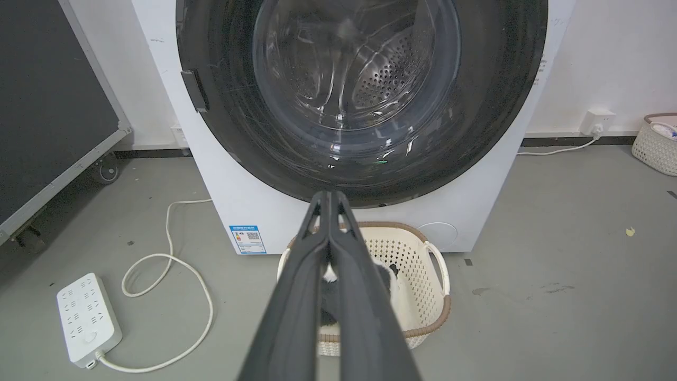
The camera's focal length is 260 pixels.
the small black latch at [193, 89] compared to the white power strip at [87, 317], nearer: small black latch
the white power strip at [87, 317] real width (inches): 4.6
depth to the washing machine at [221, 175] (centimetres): 50.8
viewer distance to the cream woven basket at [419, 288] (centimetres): 53.2
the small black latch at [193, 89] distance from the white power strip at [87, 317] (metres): 0.613
